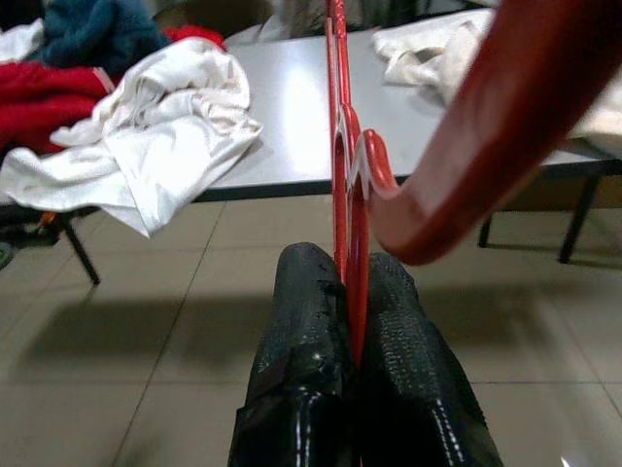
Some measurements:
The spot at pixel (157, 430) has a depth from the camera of 37 inches.
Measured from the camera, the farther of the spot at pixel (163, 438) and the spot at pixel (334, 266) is the spot at pixel (163, 438).
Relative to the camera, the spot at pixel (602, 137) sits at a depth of 13 inches.
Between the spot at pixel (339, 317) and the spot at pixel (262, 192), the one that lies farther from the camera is the spot at pixel (262, 192).
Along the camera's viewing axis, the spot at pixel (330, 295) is 3 inches out.
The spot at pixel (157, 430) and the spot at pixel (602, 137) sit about 40 inches from each other.
